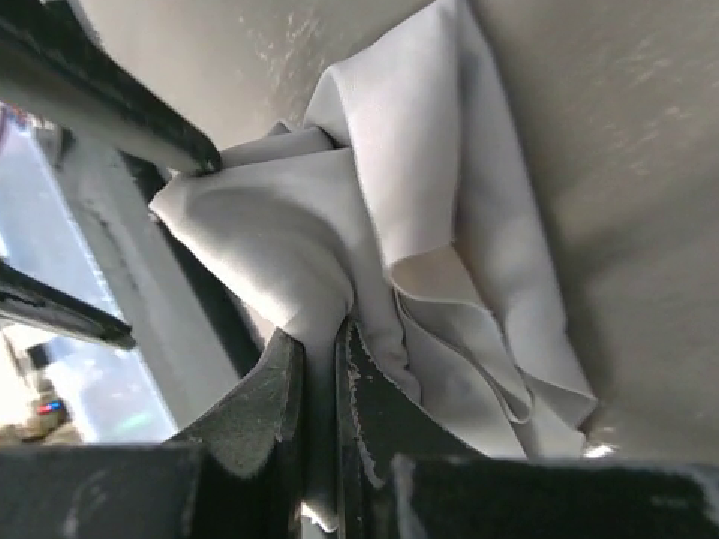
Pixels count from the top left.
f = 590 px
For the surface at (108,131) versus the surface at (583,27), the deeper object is the surface at (108,131).
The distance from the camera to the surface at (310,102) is 13.6 centimetres.
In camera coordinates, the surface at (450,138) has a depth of 10.5 centimetres.
